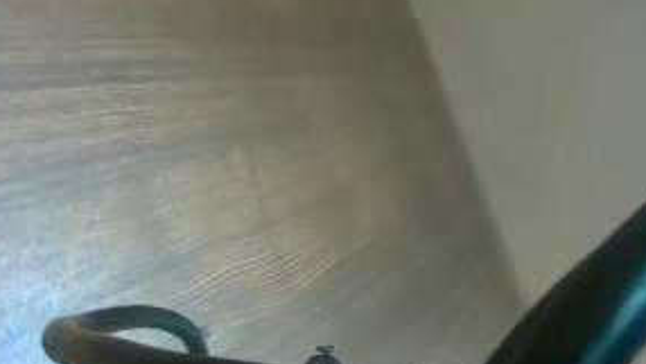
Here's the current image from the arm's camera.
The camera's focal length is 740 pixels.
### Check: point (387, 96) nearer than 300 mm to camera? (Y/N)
N

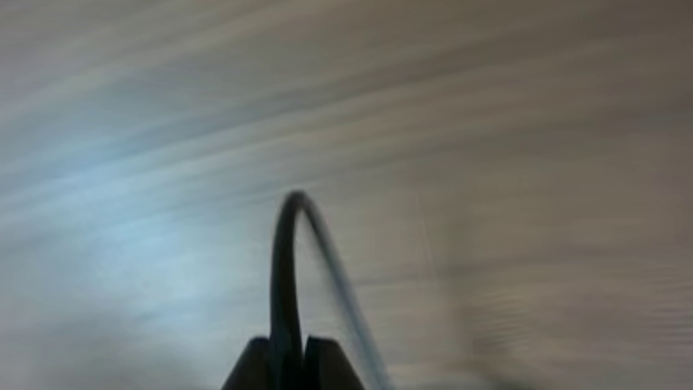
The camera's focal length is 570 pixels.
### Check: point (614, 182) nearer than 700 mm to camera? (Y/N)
Y

